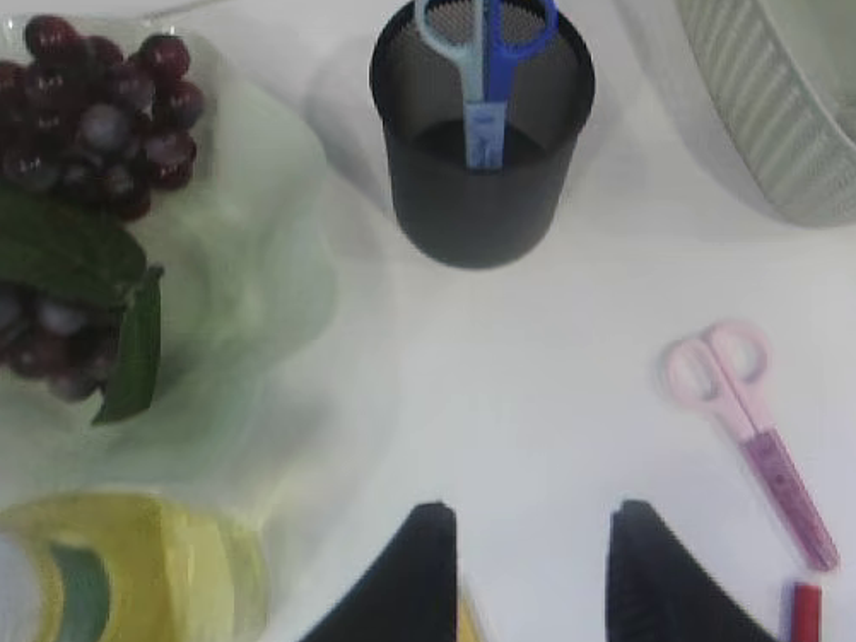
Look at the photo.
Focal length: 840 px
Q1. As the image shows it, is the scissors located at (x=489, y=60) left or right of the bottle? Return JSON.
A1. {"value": "right"}

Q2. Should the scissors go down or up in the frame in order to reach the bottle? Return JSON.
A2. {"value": "down"}

